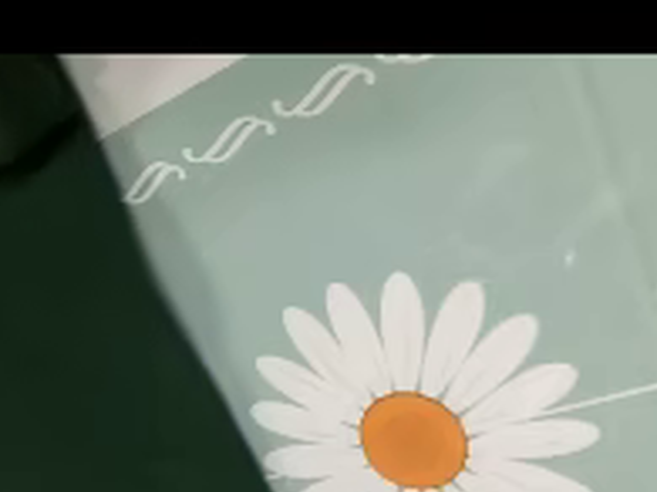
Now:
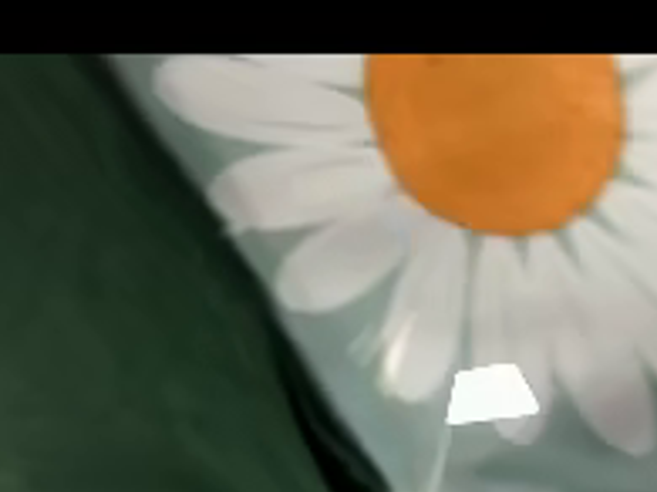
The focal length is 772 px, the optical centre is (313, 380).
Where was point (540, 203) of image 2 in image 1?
[432, 477]
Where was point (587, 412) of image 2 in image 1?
out of view
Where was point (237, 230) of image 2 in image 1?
[275, 477]
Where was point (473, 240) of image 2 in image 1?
[401, 489]
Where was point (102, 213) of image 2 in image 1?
[196, 464]
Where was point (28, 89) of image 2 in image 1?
[173, 402]
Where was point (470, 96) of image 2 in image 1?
[405, 434]
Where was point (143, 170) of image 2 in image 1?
[229, 445]
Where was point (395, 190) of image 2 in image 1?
[367, 466]
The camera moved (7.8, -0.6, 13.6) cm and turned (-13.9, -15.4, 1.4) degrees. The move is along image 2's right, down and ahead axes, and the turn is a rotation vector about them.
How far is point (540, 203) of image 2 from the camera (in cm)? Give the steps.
In image 1: (432, 477)
Lens distortion: small
Without the rotation = (432, 477) rotated by (13.9, 15.4, -1.4) degrees = (660, 282)
Shift in x = 660 − 540 = 120 px
Pixels from centre = 660 − 313 = 347 px
Depth = (focal length × move right − pixels from centre × move ahead) / shift = (772 × 7.8 − 347 × 13.6) / 120 = (6021.6 − 4719.2) / 120 = 1302.4 / 120 = 10.9 cm
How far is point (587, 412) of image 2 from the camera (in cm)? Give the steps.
In image 1: out of view, so can't triangulate
Estimated depth ≈ 13.2 cm
